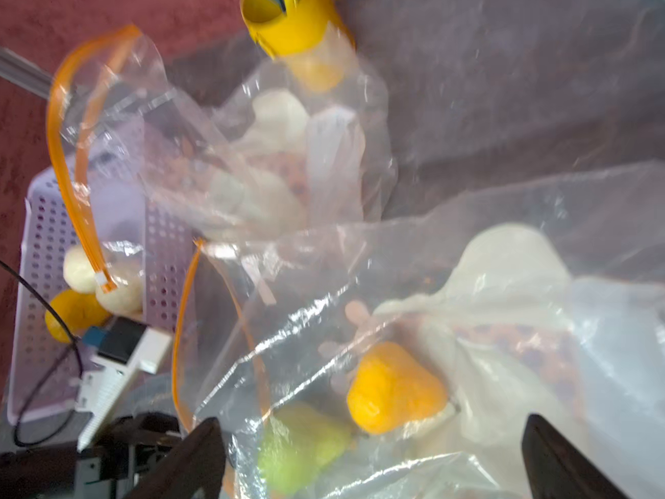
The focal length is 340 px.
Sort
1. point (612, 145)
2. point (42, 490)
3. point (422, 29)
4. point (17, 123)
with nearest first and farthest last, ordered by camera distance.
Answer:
point (42, 490) → point (612, 145) → point (422, 29) → point (17, 123)

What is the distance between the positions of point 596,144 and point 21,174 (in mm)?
990

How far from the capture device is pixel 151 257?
18.03 inches

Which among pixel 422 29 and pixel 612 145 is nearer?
pixel 612 145

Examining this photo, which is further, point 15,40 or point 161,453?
point 15,40

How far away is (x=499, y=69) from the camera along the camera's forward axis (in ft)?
1.192

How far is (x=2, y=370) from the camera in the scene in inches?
28.06

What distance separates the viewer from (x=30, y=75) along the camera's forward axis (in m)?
0.763

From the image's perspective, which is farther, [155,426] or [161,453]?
[155,426]

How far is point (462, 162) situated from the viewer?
364 mm

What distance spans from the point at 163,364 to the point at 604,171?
0.428 metres

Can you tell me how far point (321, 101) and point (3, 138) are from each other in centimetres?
69.2

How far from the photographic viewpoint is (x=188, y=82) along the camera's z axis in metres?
0.620

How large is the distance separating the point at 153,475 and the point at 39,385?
0.593 meters

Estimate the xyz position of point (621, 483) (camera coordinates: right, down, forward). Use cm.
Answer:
(21.4, 16.1, 23.3)

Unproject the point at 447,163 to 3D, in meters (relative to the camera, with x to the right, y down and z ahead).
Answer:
(0.130, -0.090, 0.372)

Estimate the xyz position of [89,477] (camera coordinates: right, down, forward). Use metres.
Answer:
(-0.167, 0.147, 0.262)

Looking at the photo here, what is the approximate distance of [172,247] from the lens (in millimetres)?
491

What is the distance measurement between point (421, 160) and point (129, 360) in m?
0.331

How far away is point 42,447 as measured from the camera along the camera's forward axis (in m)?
0.292

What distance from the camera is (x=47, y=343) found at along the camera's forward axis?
559 mm

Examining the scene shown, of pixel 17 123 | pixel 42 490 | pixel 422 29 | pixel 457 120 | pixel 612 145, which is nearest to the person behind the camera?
pixel 42 490
